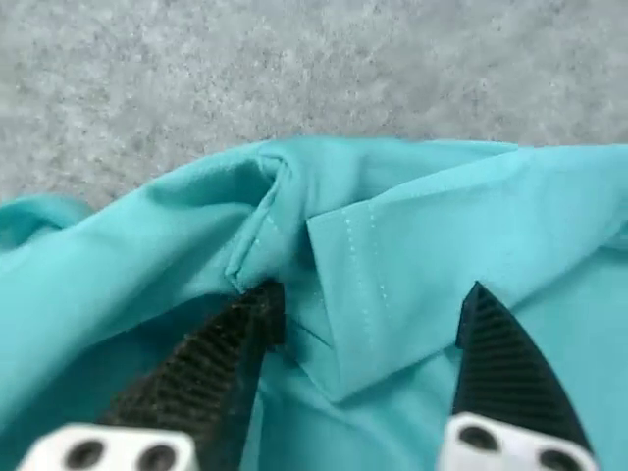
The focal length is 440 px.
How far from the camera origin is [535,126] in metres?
0.147

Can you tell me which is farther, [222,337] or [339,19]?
[339,19]

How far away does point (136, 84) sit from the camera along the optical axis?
0.517ft

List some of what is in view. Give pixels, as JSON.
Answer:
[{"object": "teal shirt", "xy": [412, 255]}]

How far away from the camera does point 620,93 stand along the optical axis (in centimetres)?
14.7

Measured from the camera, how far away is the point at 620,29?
0.487 feet

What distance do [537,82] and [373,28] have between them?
0.058 m

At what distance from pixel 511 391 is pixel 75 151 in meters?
0.151

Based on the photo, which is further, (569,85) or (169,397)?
(569,85)

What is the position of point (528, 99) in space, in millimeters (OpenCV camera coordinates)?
(73, -43, 148)

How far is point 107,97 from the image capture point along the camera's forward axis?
158 mm

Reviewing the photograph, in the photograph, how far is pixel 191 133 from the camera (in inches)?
6.09

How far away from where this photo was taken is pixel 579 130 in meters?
0.146

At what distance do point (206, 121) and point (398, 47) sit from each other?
2.78 inches

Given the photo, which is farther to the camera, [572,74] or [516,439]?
[572,74]

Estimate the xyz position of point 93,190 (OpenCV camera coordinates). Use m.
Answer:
(-0.074, -0.013, 0.155)

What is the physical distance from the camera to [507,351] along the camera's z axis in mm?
96

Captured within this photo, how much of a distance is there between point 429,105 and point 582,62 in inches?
2.06
